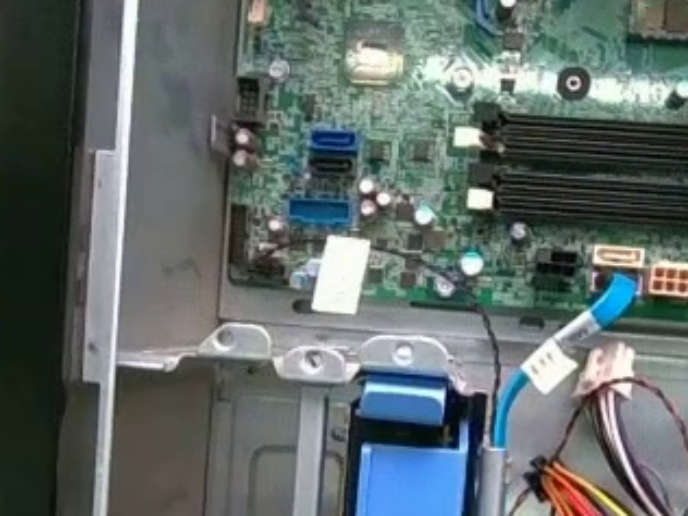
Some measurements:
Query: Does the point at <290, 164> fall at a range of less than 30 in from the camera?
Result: Yes
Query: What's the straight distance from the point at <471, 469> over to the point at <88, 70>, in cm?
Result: 11.0
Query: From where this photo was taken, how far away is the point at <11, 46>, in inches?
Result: 6.7
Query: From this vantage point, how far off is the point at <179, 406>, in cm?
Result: 29.3
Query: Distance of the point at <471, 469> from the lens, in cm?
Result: 17.8
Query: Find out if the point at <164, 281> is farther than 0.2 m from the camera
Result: Yes
